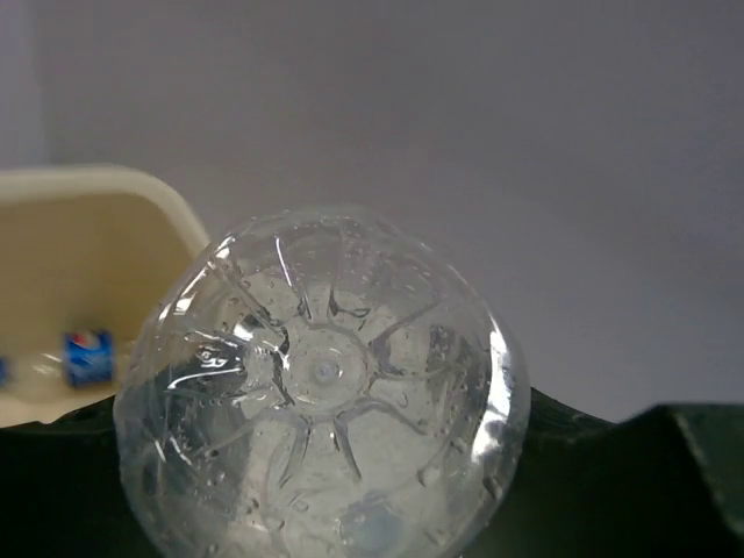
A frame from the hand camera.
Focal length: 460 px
<question>Lateral shift needed to align the end effector with the blue label at 88,349 in cm?</question>
<answer>left: 27.9</answer>
<question>Suppose you drive the end effector forward by 30 cm. Would you still come up short of the blue label at 88,349?</question>
<answer>No</answer>
